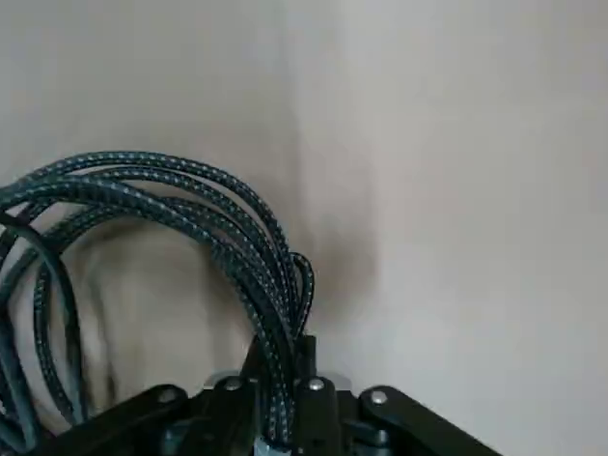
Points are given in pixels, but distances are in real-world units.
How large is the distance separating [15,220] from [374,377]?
156 mm

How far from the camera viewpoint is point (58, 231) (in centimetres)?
14.4

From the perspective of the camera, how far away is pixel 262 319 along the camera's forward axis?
12.8 cm

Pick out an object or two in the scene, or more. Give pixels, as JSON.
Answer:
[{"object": "cables", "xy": [187, 196]}]

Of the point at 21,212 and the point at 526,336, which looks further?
the point at 526,336

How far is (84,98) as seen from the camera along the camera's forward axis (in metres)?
0.149

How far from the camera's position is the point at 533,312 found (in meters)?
0.166

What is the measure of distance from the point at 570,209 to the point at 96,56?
20.6 centimetres

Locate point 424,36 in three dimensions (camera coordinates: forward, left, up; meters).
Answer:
(0.150, -0.048, 0.077)

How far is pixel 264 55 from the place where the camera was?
0.149 meters

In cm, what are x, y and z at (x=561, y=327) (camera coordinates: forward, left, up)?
(16.8, -11.7, -4.5)

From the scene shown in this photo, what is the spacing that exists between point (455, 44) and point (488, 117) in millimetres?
32

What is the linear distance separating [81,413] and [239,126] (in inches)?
5.44

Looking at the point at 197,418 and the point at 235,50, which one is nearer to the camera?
the point at 197,418

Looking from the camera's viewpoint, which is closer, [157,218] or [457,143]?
[157,218]

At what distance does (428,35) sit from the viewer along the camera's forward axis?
150 mm

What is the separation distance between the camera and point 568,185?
15.9cm

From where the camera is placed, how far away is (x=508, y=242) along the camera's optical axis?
6.37 inches
